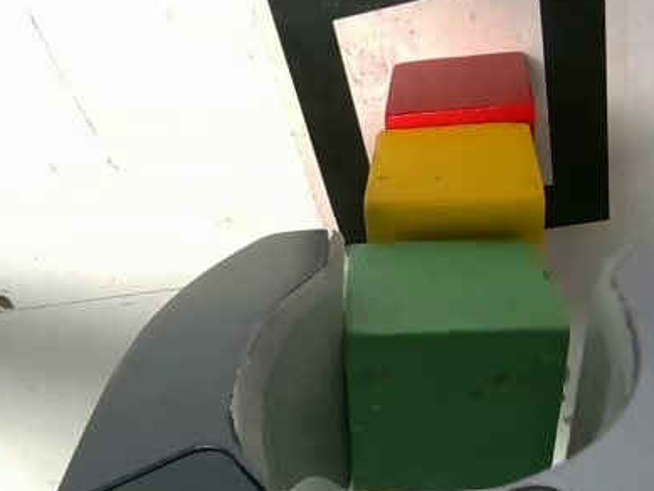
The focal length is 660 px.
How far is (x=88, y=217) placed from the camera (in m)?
0.266

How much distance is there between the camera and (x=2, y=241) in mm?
280

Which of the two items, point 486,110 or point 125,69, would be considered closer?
point 486,110

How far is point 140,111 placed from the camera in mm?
237

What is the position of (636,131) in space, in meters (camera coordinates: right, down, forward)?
(0.101, -0.037, 0.215)

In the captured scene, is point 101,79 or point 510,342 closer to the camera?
point 510,342

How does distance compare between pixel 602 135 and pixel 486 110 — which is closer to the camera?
pixel 486 110

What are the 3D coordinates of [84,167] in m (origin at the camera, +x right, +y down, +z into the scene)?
(-0.092, -0.029, 0.253)

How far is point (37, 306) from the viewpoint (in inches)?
11.82

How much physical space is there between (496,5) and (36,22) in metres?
0.148

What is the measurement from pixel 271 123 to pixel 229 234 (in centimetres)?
5.2

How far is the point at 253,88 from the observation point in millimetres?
226

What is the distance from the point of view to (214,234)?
26.3 cm

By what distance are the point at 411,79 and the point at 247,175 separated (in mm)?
74

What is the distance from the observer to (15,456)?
1.230 feet

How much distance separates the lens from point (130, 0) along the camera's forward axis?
21.5 cm

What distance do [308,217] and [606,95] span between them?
0.362 feet

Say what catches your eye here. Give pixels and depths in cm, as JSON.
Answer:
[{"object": "green cube", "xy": [449, 365], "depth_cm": 11.1}]
